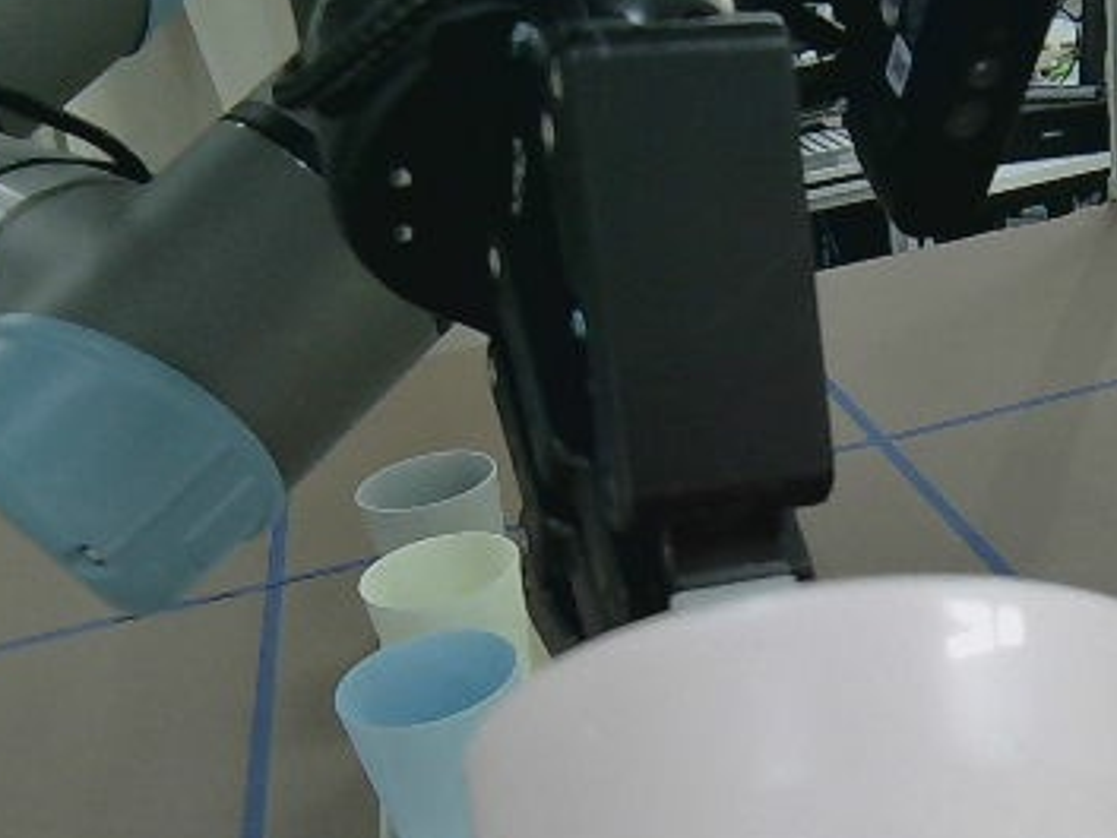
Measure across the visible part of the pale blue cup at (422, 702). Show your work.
Physical span ≈ 8.6 cm
Edge pixels: (392, 830), (439, 634)
Span in pixels = √((439 − 392)² + (830 − 634)²) = 202 px
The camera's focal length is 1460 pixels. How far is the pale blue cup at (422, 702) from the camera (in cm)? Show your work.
Depth = focal length × physical span ÷ span in pixels = 1460 × 8.6 ÷ 202 = 62.2 cm
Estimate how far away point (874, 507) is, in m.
0.890
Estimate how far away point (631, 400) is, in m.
0.202
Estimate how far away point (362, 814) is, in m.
0.678
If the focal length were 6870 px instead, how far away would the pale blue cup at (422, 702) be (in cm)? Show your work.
Depth = focal length × physical span ÷ span in pixels = 6870 × 8.6 ÷ 202 = 292.5 cm
